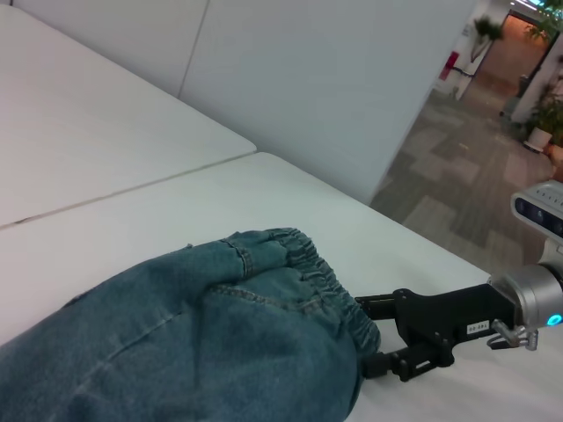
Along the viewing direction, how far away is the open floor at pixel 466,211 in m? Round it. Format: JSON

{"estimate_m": 3.27}

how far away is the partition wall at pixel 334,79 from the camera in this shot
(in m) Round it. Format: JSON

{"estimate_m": 0.83}

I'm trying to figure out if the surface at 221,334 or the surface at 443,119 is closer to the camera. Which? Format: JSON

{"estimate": "surface at 221,334"}

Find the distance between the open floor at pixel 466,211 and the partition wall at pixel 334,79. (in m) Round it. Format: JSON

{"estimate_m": 2.66}

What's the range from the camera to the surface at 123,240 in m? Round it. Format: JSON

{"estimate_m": 0.50}

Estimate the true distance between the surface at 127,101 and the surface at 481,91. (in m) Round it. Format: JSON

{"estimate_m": 5.98}

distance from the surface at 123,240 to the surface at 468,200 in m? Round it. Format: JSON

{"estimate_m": 3.29}

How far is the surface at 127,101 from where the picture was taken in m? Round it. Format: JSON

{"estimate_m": 0.83}

